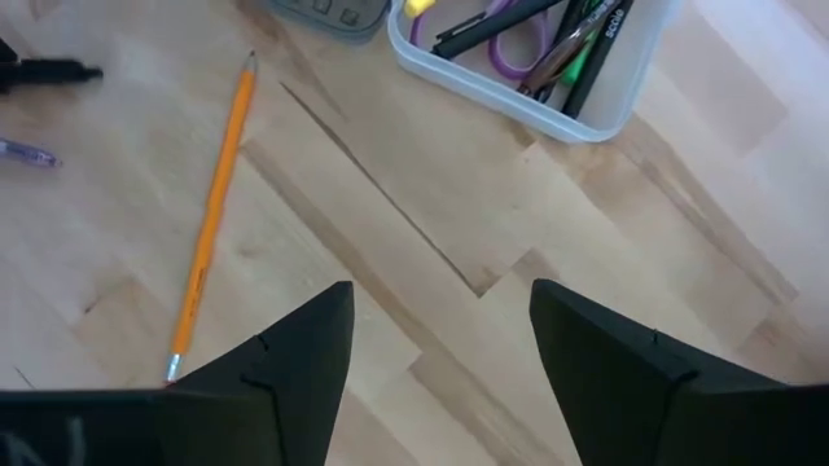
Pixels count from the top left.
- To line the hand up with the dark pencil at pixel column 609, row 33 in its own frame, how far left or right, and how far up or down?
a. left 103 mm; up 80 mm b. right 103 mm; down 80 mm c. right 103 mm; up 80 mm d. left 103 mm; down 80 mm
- c
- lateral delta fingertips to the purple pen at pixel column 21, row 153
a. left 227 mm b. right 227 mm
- a
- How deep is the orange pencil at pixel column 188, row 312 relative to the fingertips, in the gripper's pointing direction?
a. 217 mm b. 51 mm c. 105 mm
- c
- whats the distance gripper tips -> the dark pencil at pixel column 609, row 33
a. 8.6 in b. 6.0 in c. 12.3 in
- a
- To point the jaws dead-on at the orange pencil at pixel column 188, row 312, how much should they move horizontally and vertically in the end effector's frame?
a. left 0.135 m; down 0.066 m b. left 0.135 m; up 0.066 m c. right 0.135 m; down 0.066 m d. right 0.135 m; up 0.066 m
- a
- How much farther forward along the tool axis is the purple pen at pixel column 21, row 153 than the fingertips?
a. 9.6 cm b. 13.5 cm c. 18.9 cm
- b
